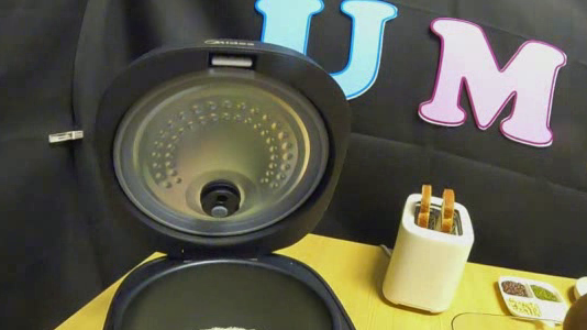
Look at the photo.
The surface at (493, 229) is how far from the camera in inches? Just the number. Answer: 30.8
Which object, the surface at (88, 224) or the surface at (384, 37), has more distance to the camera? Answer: surface at (88, 224)
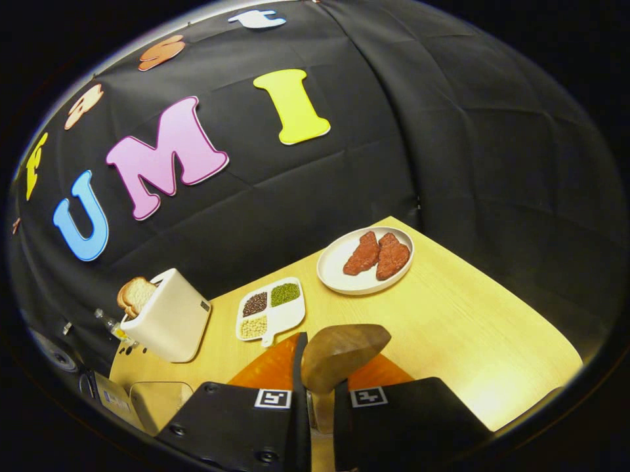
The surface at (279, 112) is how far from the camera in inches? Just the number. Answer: 21.2
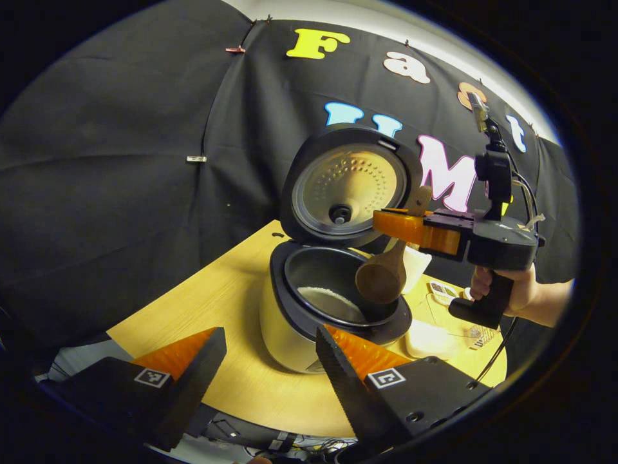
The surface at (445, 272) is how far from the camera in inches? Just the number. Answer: 34.9
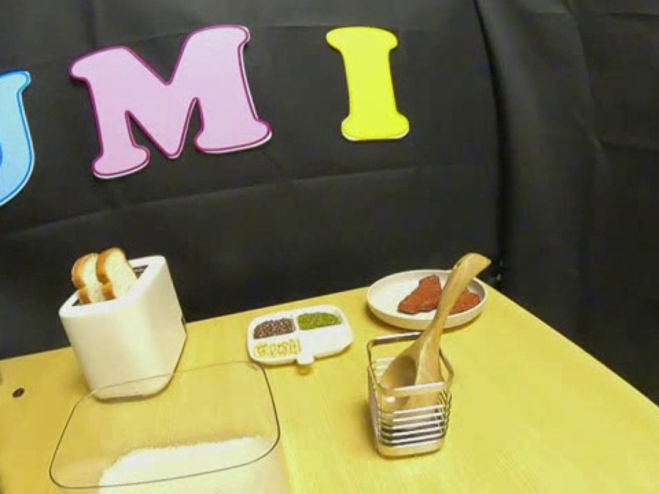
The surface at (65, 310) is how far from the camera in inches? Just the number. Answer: 21.0
